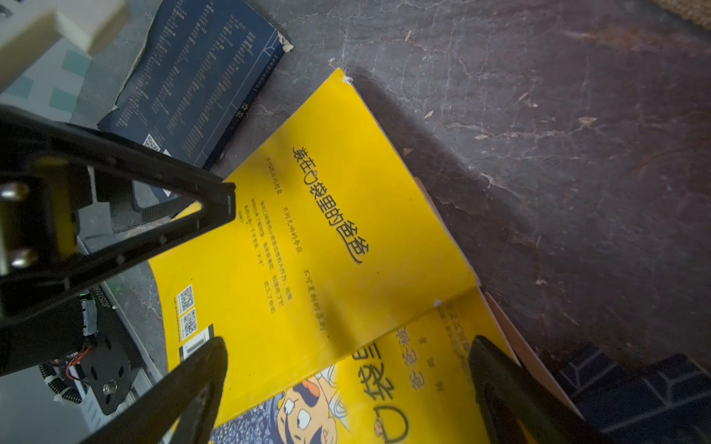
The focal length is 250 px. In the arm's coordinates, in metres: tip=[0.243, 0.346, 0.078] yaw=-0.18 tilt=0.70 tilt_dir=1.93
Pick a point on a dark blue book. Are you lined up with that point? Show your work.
Dark blue book: at (213, 51)
Spot straight below the gripper: (369, 339)
Gap right in the image ~ -0.155 m
Gap up in the image ~ 0.200 m
Image right, in the arm's axes = (cos(yaw), sin(yaw)) = (cos(-0.18), sin(-0.18)) = (0.984, -0.179)
Image up, in the arm's axes = (-sin(yaw), cos(yaw)) = (0.179, 0.984)
Move = gap right * image right + gap up * image up = -0.155 * (0.984, -0.179) + 0.200 * (0.179, 0.984) = (-0.117, 0.225) m
New position = tip + move = (0.243, 0.346) + (-0.117, 0.225) = (0.126, 0.571) m
Length of the move = sqrt((-0.117)**2 + 0.225**2) = 0.254 m
Lined up (within 0.02 m)? 0.254 >= 0.02, so no
